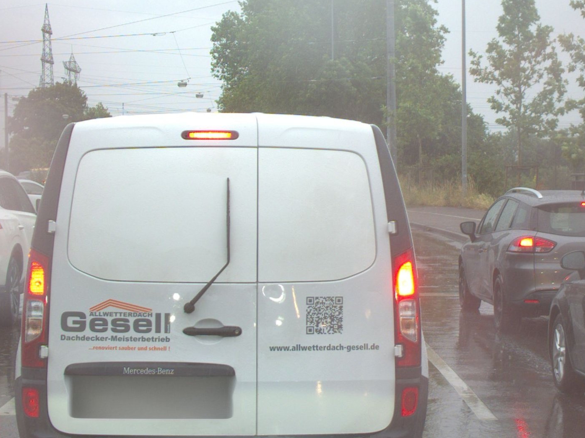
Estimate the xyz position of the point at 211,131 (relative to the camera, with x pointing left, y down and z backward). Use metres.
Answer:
(0.33, -0.35, -5.84)

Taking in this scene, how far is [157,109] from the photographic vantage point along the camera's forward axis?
5749 millimetres

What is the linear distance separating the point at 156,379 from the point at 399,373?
0.98 m

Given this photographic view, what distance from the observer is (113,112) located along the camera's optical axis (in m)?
5.78

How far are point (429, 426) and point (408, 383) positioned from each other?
0.19 metres

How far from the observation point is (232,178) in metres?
5.81

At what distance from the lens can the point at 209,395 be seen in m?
5.75

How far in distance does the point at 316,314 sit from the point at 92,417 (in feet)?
3.23

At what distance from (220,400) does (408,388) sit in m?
0.76

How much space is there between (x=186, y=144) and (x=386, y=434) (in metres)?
1.42

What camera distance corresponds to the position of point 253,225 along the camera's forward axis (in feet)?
18.9

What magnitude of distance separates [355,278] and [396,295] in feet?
0.65

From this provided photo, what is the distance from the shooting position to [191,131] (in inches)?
230

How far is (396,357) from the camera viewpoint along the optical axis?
583 cm

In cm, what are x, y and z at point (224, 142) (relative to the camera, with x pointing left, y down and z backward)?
(28, -31, -587)

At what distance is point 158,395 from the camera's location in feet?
18.9

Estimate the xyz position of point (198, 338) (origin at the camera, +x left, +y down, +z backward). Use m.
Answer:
(0.38, 0.48, -5.78)

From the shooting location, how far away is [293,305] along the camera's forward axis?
5794 millimetres
